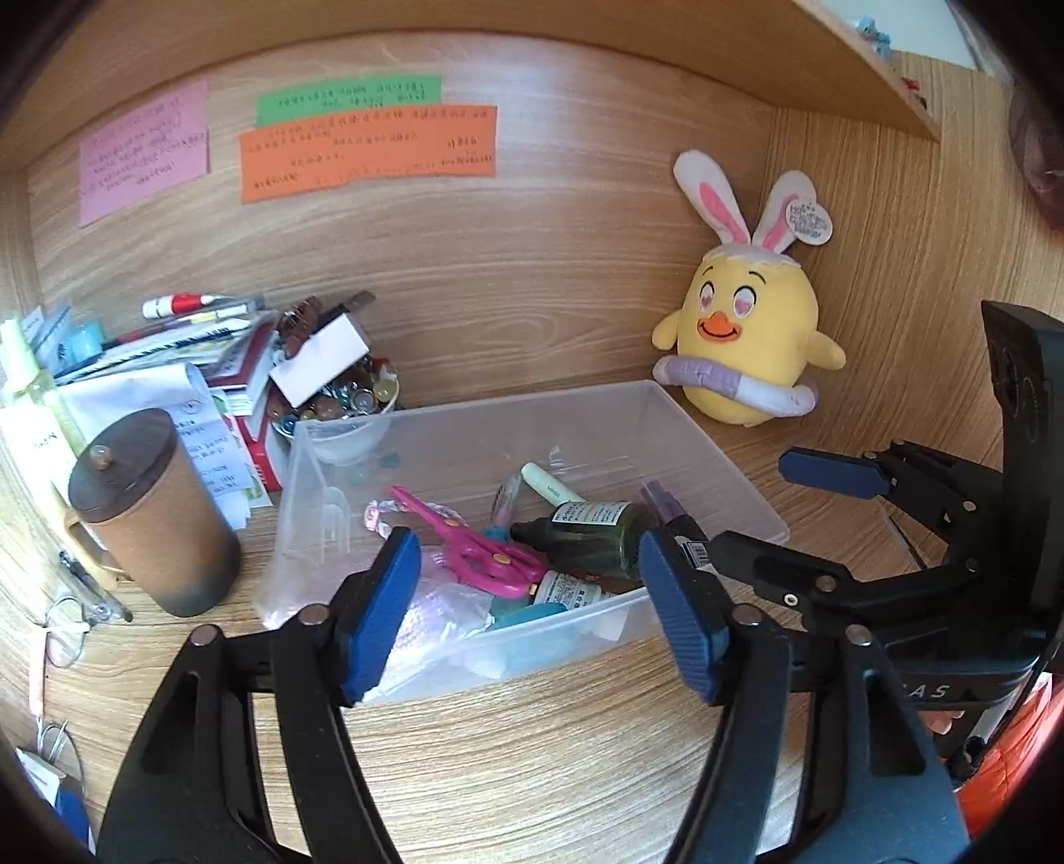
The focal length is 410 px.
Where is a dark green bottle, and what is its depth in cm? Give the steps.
Position in the image: (585, 535)
Edges: (579, 573), (586, 501)
Apparent size = √((586 - 579)² + (573 - 501)²) = 72 px
Actual size ≈ 3.9 cm
Depth = focal length · actual size / apparent size = 410 · 3.9 / 72 = 22.2 cm
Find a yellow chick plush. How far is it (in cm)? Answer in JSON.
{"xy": [744, 334], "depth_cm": 31.9}
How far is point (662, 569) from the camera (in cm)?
9.2
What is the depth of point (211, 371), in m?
0.194
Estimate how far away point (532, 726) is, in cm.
17.0
